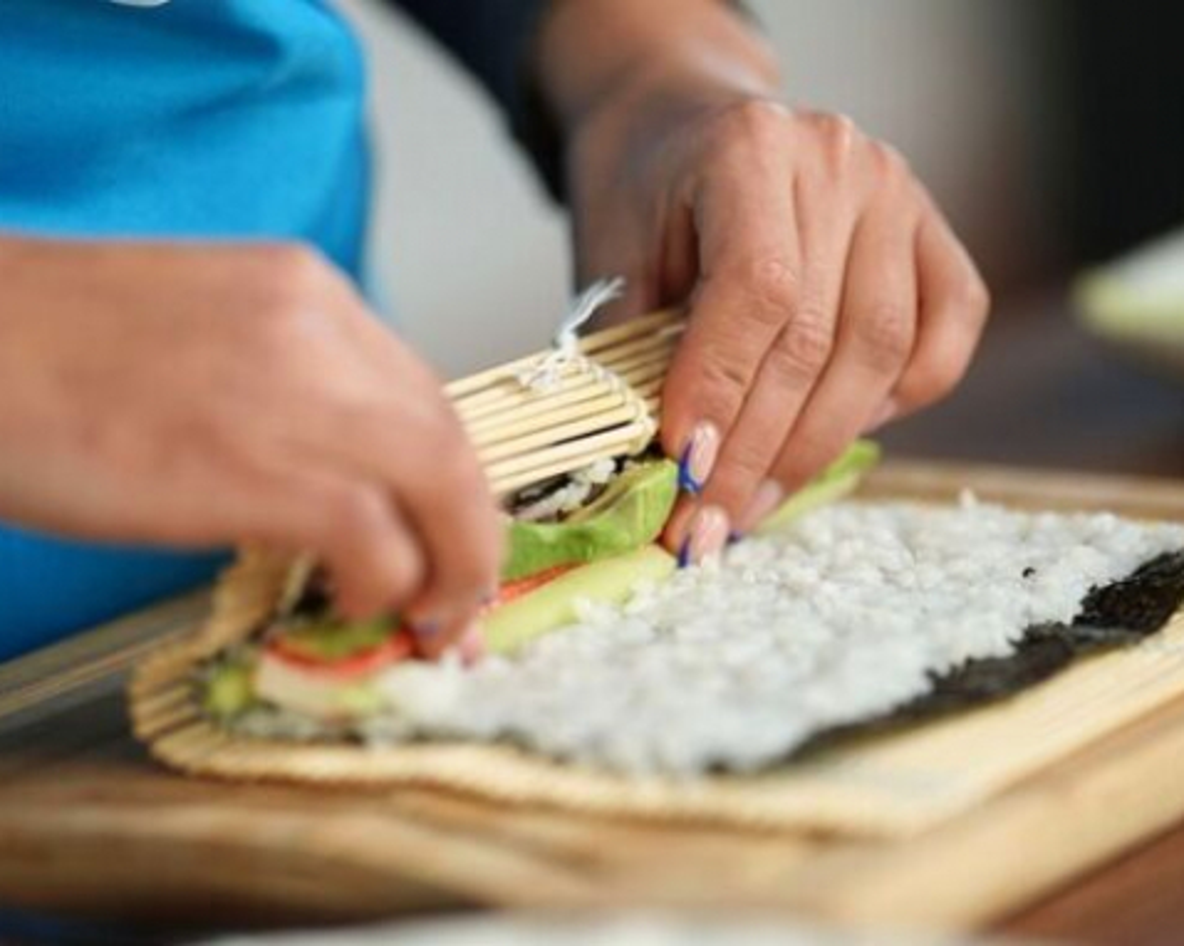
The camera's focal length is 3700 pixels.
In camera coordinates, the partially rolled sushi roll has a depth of 96.4cm.
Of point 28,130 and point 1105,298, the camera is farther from point 1105,298.
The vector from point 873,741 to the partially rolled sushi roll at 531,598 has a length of 12.7cm.
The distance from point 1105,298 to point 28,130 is 43.4cm.
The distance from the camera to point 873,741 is 87.1cm.
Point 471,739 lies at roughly 89.0cm from the camera.
